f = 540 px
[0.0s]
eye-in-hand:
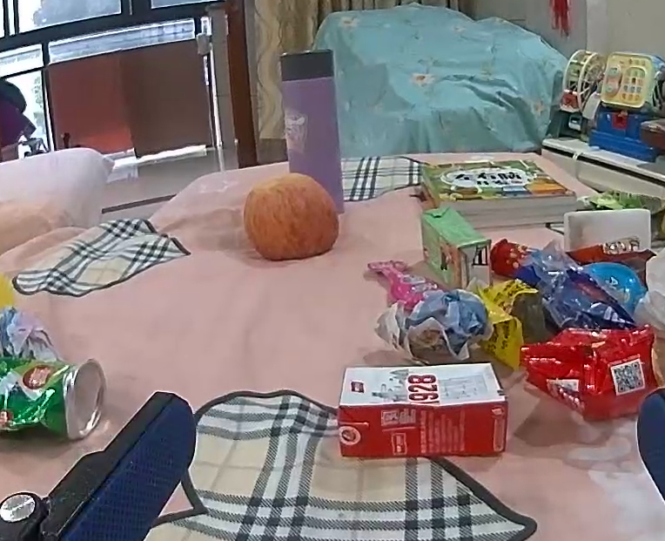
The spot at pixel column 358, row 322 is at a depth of 40.6cm.
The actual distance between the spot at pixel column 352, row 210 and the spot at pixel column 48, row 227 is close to 103.5cm.
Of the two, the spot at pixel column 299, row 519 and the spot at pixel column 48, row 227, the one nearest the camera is the spot at pixel column 299, row 519.
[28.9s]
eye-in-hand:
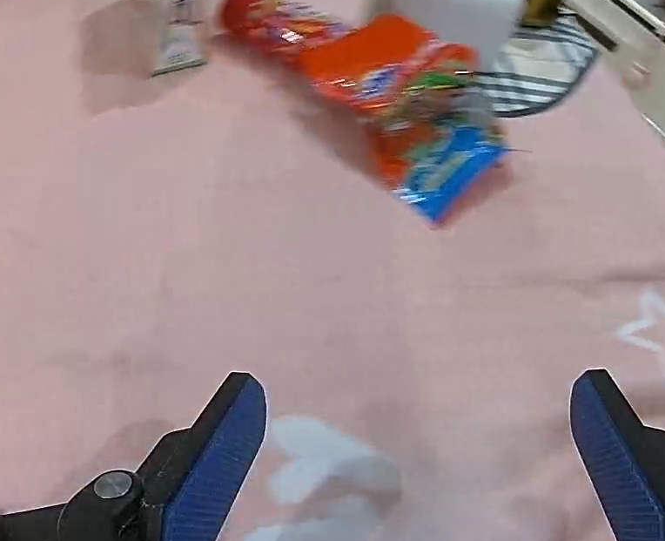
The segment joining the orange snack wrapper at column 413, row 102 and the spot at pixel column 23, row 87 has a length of 18.1cm.
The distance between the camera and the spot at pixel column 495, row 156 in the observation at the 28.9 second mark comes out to 21.7cm.
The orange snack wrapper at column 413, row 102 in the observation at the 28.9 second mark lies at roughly 20.6cm from the camera.
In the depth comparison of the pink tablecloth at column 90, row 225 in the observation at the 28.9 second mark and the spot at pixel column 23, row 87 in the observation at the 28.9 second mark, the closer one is the pink tablecloth at column 90, row 225 in the observation at the 28.9 second mark.
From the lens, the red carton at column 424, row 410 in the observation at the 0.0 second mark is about 25.9cm away.
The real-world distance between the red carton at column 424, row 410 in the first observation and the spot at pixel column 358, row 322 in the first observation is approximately 15.2cm.
